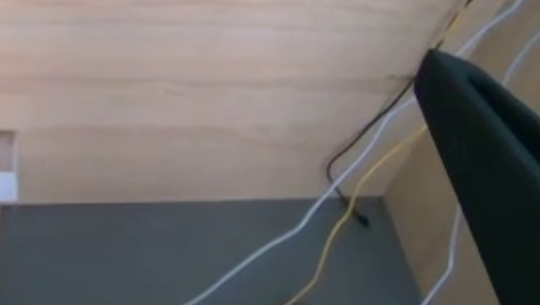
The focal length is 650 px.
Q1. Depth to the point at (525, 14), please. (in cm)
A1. 98.0

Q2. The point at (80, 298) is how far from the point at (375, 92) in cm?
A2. 55.8

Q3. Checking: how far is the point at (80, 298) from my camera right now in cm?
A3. 104.2

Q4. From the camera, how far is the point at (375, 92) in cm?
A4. 109.8

